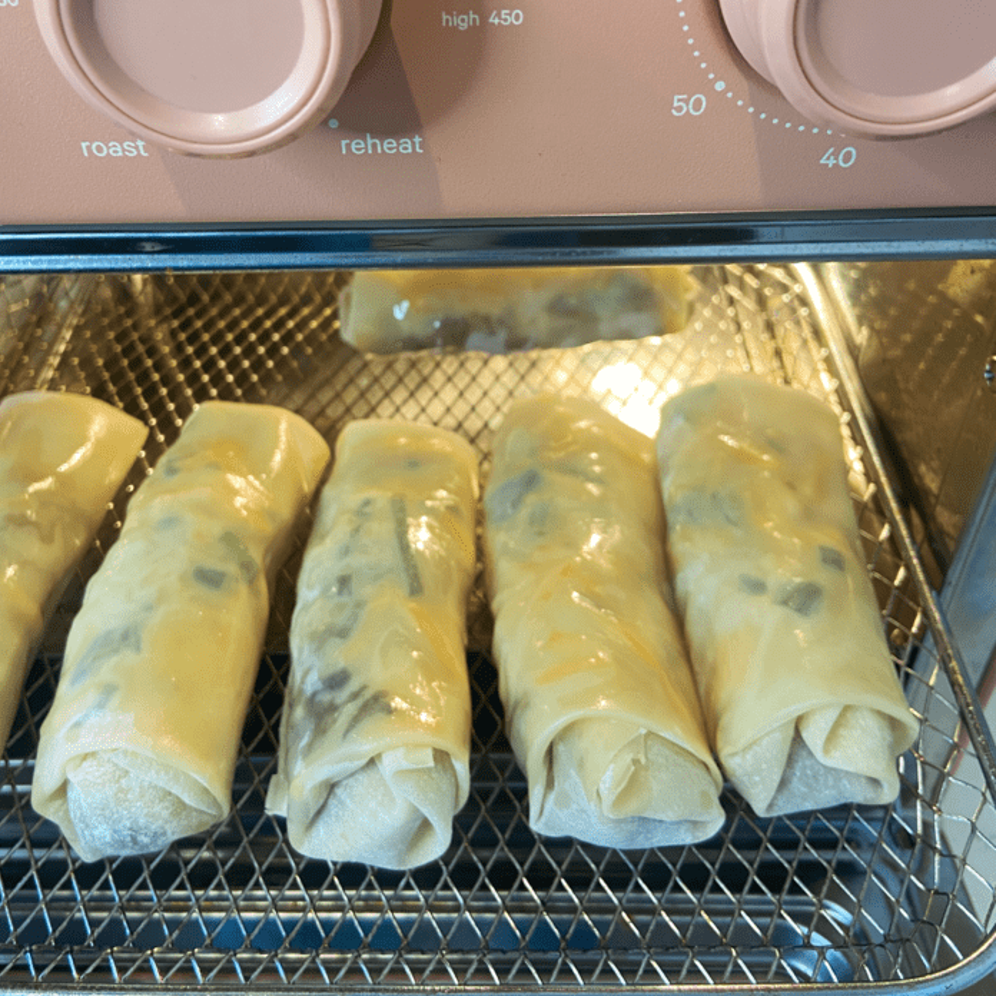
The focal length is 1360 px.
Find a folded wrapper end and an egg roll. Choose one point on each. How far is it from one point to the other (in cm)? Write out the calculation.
Folded wrapper end: pixel (623, 789), depth: about 26.2 cm
Egg roll: pixel (590, 633), depth: about 27.6 cm
Gap in the image plane: about 2.8 cm
Depth gap = 27.6 - 26.2 = 1.4 cm
Total distance = sqrt(gap in the image plane^2 + depth gap^2) = sqrt(2.8^2 + 1.4^2) = 3.1 cm
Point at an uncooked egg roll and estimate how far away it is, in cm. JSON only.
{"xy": [178, 634], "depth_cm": 27.7}
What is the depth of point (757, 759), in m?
0.267
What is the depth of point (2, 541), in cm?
30.5
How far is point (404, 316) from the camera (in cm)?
36.9
